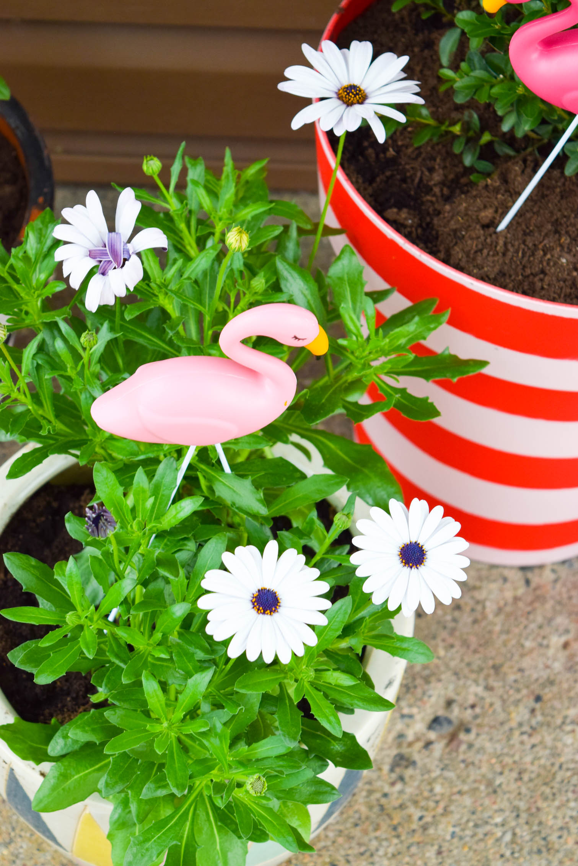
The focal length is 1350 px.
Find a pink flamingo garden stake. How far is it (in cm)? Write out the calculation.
Location: (212, 387)
Edges: (116, 434), (321, 327)
Size in pixels = sqrt((321 - 116)^2 + (434 - 327)^2) = 231 px
Physical size ≈ 9.8 cm
Depth = focal length * physical size / size in pixels = 1350 * 9.8 / 231 = 57.3 cm
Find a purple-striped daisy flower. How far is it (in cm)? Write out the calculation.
Location: (104, 248)
Edges: (93, 312), (126, 187)
Size in pixels = sqrt((126 - 93)^2 + (312 - 187)^2) = 129 px
Physical size ≈ 5.7 cm
Depth = focal length * physical size / size in pixels = 1350 * 5.7 / 129 = 59.7 cm
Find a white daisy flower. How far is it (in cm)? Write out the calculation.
Location: (350, 87)
Edges: (277, 86), (418, 89)
Size in pixels = sqrt((418 - 277)^2 + (89 - 86)^2) = 141 px
Physical size ≈ 6.7 cm
Depth = focal length * physical size / size in pixels = 1350 * 6.7 / 141 = 64.1 cm
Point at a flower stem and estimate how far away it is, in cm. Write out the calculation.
Location: (326, 202)
Edges: (308, 270), (345, 132)
Size in pixels = sqrt((345 - 308)^2 + (270 - 132)^2) = 143 px
Physical size ≈ 7.0 cm
Depth = focal length * physical size / size in pixels = 1350 * 7.0 / 143 = 66.1 cm
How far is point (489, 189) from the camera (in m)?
0.755
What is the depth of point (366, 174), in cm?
77.1
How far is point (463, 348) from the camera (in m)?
0.716
